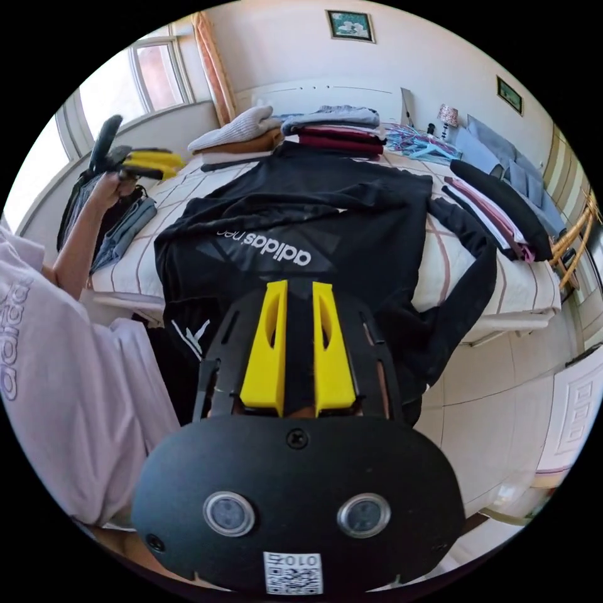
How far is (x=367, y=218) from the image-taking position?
28.1cm

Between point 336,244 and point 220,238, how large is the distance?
0.219 metres

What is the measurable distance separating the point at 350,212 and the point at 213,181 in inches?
20.64

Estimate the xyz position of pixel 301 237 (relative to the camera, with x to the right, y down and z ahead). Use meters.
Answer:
(0.000, -0.118, 0.282)

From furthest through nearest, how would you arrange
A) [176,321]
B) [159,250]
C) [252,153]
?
1. [252,153]
2. [159,250]
3. [176,321]

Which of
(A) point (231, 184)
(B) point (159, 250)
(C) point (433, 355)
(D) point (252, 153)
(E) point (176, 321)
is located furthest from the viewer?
(D) point (252, 153)

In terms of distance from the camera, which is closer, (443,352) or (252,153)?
(443,352)

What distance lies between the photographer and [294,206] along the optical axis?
0.313 meters

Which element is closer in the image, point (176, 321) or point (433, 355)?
point (433, 355)

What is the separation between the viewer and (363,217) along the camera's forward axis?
0.282 m

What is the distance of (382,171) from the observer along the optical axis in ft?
1.260

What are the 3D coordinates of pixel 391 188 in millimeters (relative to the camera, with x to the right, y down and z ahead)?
(207, -272, 317)

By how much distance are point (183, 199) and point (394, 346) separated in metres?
0.732

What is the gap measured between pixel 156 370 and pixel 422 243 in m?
0.457

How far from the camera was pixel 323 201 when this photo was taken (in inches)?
11.94

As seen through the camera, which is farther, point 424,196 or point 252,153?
point 252,153

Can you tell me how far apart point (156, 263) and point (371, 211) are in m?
0.479

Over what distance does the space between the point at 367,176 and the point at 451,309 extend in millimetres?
372

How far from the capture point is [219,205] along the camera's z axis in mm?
326

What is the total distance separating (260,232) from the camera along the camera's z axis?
0.297m

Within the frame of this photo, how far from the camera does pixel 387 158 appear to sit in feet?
1.540

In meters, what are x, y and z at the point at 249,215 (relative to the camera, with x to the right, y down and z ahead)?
(-0.103, -0.182, 0.314)

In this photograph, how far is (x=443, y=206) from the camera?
268 millimetres
